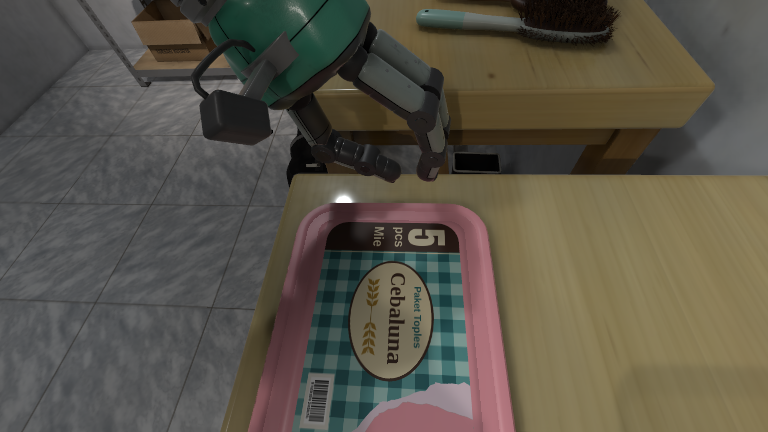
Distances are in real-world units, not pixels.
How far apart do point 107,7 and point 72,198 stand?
4.026 feet

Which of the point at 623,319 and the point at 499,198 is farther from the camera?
the point at 499,198

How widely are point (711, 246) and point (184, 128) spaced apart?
183.2cm

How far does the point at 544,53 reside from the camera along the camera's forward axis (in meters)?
0.374

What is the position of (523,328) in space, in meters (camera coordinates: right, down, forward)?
(0.094, 0.076, 0.224)

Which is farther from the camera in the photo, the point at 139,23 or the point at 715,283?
the point at 139,23

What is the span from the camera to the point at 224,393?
0.907 m

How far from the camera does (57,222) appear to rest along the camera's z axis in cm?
129.0

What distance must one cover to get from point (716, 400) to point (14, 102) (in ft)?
8.657

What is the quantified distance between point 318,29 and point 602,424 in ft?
0.865

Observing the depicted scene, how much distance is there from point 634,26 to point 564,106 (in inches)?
6.19

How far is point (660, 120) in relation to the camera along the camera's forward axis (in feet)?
1.181

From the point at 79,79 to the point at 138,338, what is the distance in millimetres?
1739

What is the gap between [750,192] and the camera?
275 mm

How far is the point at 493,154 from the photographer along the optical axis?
1.136m

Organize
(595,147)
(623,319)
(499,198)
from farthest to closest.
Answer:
1. (595,147)
2. (499,198)
3. (623,319)

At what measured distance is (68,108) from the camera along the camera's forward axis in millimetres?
1724

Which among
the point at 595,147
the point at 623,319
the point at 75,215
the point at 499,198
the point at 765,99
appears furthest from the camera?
the point at 75,215

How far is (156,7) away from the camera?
1724 millimetres

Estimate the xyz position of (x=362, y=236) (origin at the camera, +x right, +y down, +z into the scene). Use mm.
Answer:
(-17, 16, 260)

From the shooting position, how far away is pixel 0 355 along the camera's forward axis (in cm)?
100.5

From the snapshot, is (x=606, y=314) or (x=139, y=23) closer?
(x=606, y=314)

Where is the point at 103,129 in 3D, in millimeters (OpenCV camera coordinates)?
(-1356, -418, 1605)
